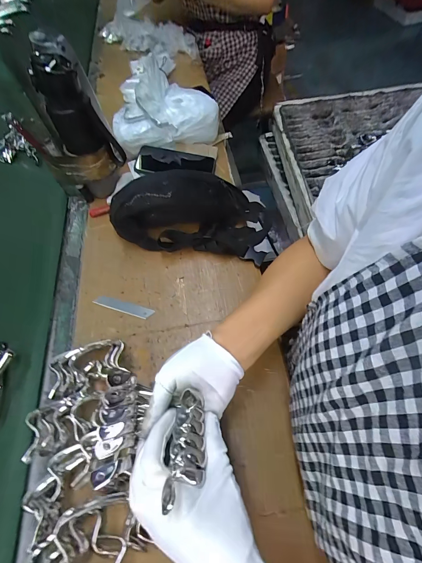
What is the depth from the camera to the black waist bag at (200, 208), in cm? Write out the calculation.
Opposite edges: (109, 209), (271, 222)
True size across the line of sight ≈ 28.8 cm
Size in pixels = sqrt((271 - 109)^2 + (222 - 209)^2) = 163 px
Focal length ≈ 280 px
Distance = focal length * true size / size in pixels = 280 * 28.8 / 163 = 49.5 cm
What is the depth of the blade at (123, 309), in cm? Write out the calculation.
Opposite edges: (97, 298), (152, 315)
True size across the line of sight ≈ 9.5 cm
Size in pixels = sqrt((152 - 97)^2 + (315 - 298)^2) = 58 px
Distance = focal length * true size / size in pixels = 280 * 9.5 / 58 = 45.9 cm
